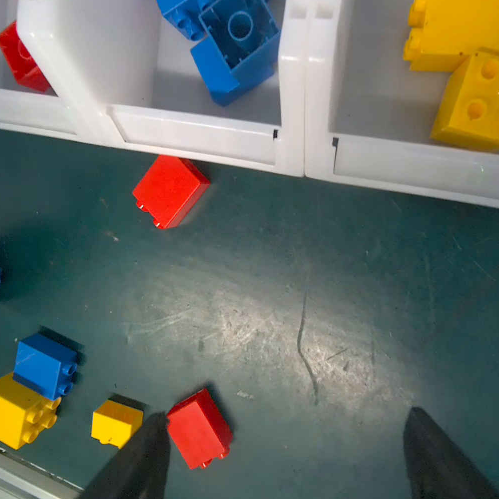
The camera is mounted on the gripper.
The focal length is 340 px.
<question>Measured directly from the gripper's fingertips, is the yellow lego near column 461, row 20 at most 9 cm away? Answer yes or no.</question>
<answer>no</answer>
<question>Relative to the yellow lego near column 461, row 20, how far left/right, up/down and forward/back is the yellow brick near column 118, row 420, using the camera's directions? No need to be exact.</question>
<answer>20 cm to the left, 21 cm down, 9 cm forward</answer>
